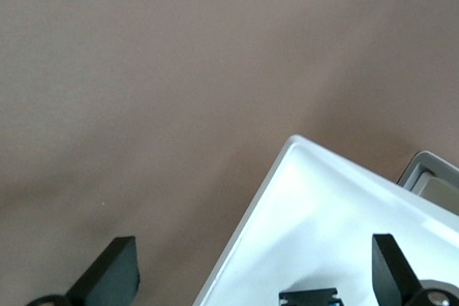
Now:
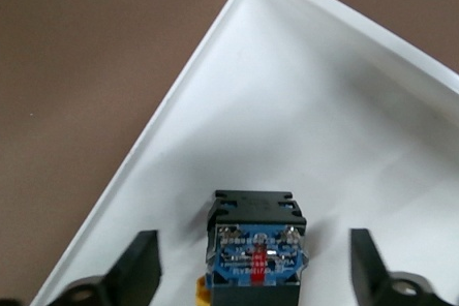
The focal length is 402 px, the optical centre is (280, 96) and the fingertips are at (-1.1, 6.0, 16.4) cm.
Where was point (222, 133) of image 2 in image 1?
[280, 254]
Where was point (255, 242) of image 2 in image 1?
out of view
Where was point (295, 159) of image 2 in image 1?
[337, 263]
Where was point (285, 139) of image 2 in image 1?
[328, 247]
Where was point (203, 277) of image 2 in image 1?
out of view
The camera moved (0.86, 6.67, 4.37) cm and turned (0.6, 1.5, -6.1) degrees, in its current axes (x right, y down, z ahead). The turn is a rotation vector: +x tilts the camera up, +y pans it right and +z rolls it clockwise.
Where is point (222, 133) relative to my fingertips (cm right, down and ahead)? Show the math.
Same point in image 1: (280, 254)
Lens distortion: small
Without the rotation = (280, 254) rotated by (-0.6, -1.5, 6.1) degrees = (252, 258)
Shift in y = 258 - 133 = 125 px
Pixels from centre = 258 - 96 = 162 px
Depth = (focal length * move down - pixels from centre * move ahead) / shift = (402 * 6.67 - 162 * 4.37) / 125 = (2681.34 - 707.94) / 125 = 1973.4 / 125 = 15.8 cm
Right of the camera = (x - centre x) * depth / focal length = (222 - 280) * 15.8 / 402 = -2.3 cm
Down from the camera = (y - centre y) * depth / focal length = (133 - 96) * 15.8 / 402 = 1.5 cm
From the fingertips = (right, down, depth) - fingertips = (-2.3, 1.5, 15.8) - (-1.1, 6.0, 16.4) = (-1.2, -4.5, -0.6) cm
Between the fingers? no
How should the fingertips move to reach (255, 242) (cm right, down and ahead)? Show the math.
Same point in image 1: out of view, so can't triangulate
Depth: about 14.2 cm
Right of the camera = (x - centre x) * depth / focal length = (255 - 280) * 14.2 / 402 = -0.9 cm
Down from the camera = (y - centre y) * depth / focal length = (242 - 96) * 14.2 / 402 = 5.2 cm
From the fingertips = (right, down, depth) - fingertips = (-0.9, 5.2, 14.2) - (-1.1, 6.0, 16.4) = (0.2, -0.8, -2.2) cm
Between the fingers? maybe
